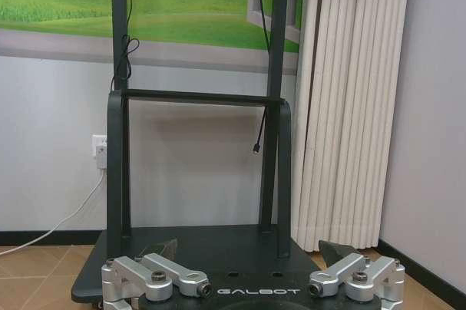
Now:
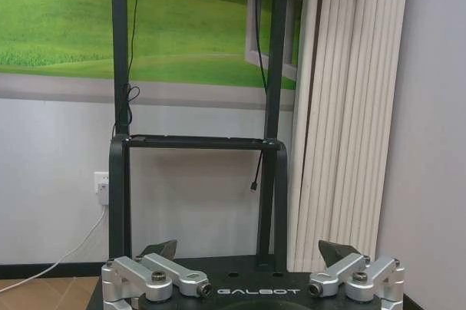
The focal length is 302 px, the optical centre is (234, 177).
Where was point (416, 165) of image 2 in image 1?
[423, 125]
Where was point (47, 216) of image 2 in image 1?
[44, 181]
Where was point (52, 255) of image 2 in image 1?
[47, 223]
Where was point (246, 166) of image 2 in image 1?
[248, 130]
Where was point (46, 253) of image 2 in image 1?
[42, 220]
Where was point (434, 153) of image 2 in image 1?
[442, 110]
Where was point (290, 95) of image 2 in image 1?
[293, 58]
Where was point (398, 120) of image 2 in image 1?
[404, 82]
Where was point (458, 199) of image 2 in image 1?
out of view
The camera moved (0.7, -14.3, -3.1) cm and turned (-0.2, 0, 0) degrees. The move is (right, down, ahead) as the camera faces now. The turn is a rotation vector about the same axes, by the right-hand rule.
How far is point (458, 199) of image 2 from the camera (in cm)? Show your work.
Match in image 1: out of view, so can't triangulate
Depth ≈ 90.7 cm
